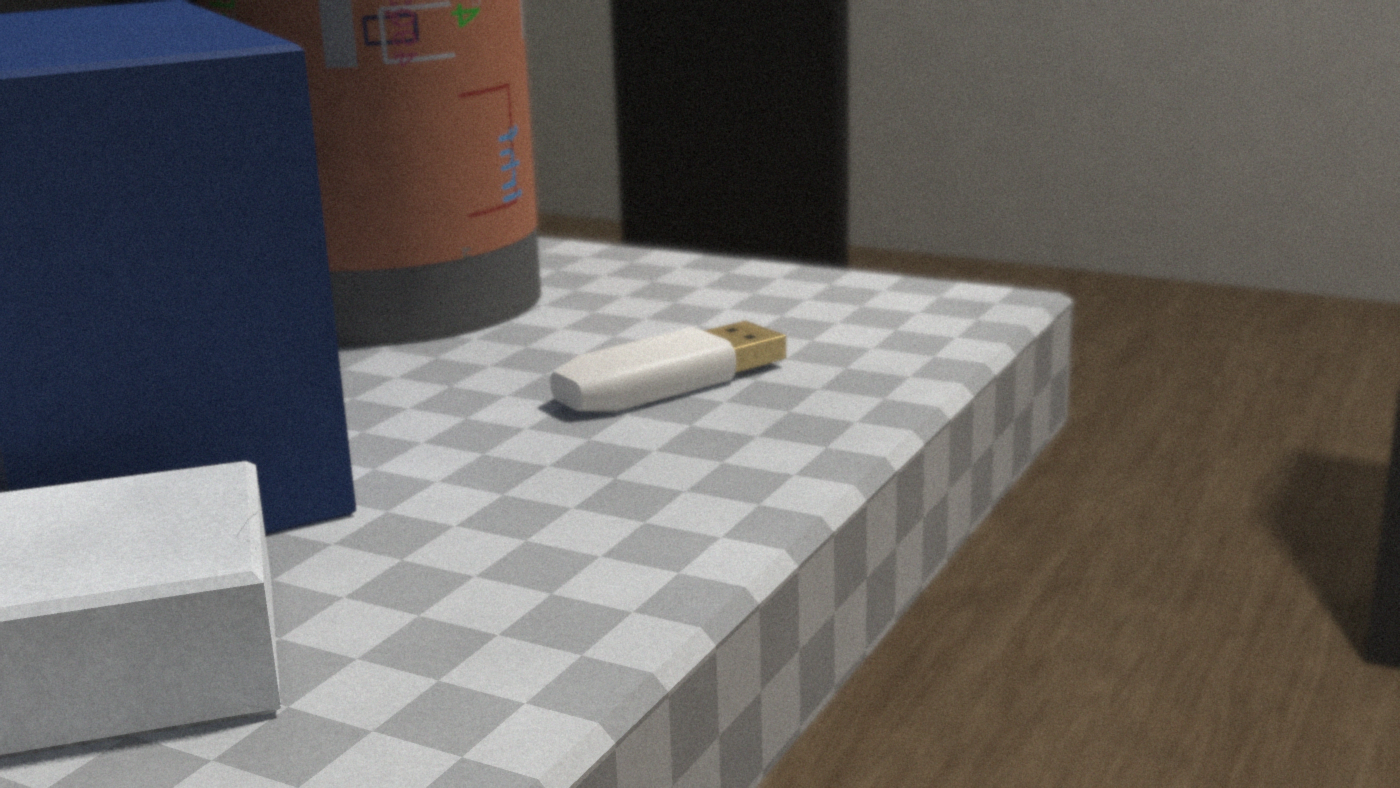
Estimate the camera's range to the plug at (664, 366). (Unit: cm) 26.6 centimeters
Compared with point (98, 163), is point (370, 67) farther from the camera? yes
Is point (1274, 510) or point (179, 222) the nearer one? point (179, 222)
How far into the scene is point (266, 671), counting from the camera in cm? 17.5 centimeters
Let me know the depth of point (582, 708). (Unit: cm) 17.7 centimeters
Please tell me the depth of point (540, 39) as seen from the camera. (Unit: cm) 378.9 centimeters
